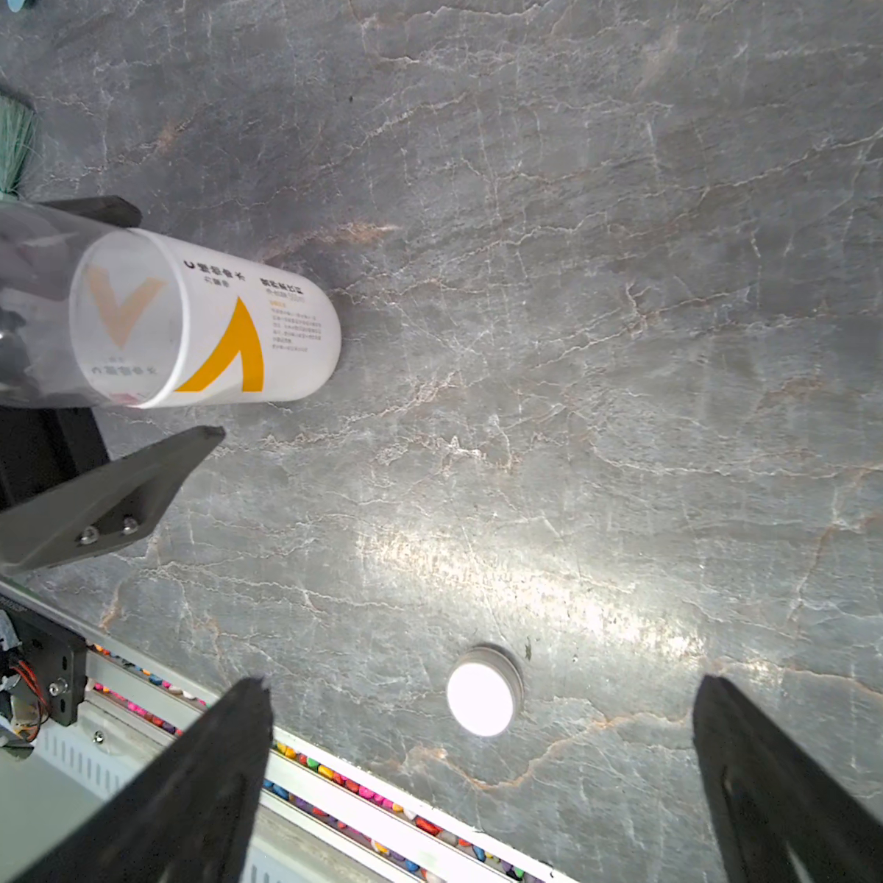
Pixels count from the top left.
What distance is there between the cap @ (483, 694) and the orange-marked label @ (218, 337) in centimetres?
~20.4 cm
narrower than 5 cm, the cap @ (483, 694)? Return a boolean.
true
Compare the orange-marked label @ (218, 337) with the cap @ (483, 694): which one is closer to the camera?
the orange-marked label
